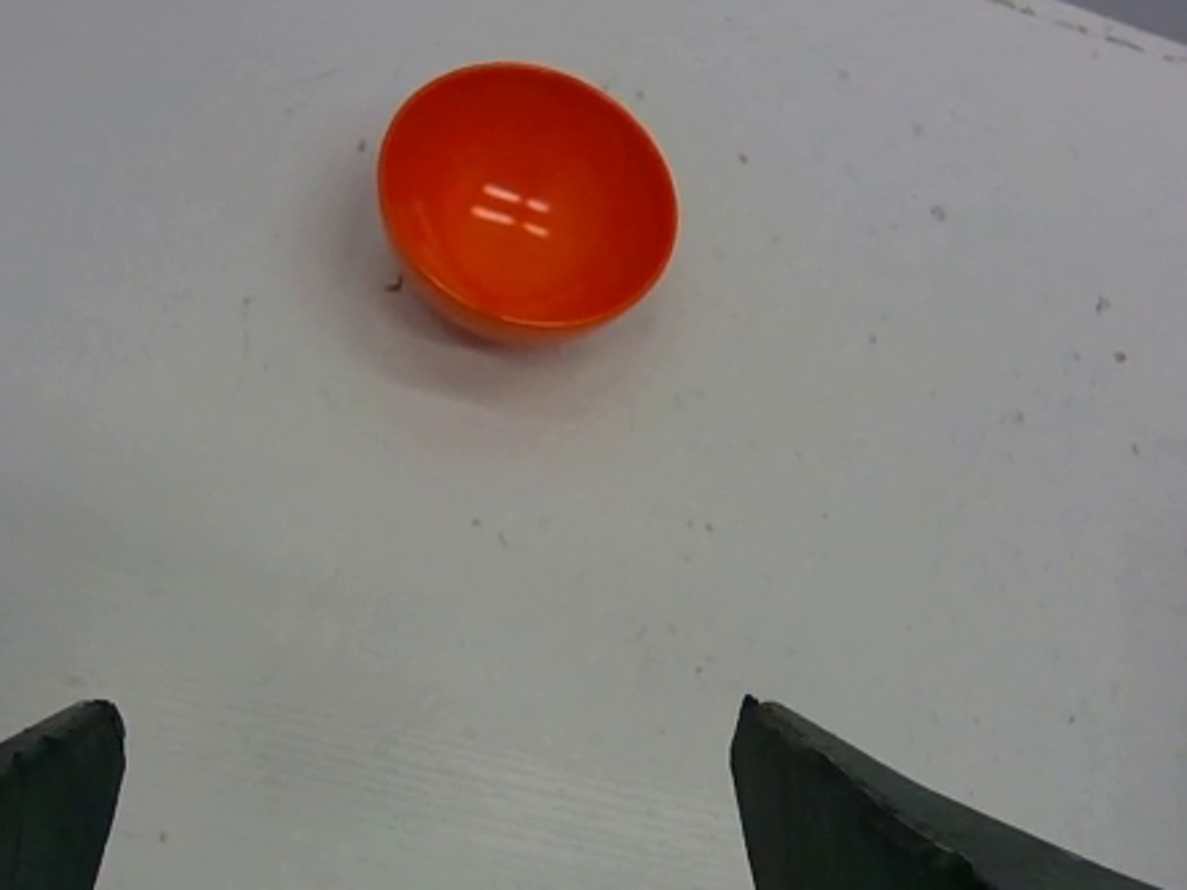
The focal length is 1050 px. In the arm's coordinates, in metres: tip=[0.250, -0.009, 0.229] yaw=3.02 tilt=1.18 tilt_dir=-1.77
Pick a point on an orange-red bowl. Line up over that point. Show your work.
Orange-red bowl: at (526, 197)
Spot straight below the gripper: (325, 881)
Error right in the image ≈ 0.067 m
Error up in the image ≈ 0.260 m
Image right, in the arm's axes = (cos(yaw), sin(yaw)) = (cos(3.02), sin(3.02)) = (-0.993, 0.121)
Image up, in the arm's axes = (-sin(yaw), cos(yaw)) = (-0.121, -0.993)
Move = error right * image right + error up * image up = 0.067 * (-0.993, 0.121) + 0.260 * (-0.121, -0.993) = (-0.098, -0.250) m
New position = tip + move = (0.250, -0.009) + (-0.098, -0.250) = (0.152, -0.259) m
Distance to move = sqrt((-0.098)^2 + (-0.250)^2) = 0.269 m
Lined up to begin with (within 0.02 m)? 0.269 >= 0.02, so no
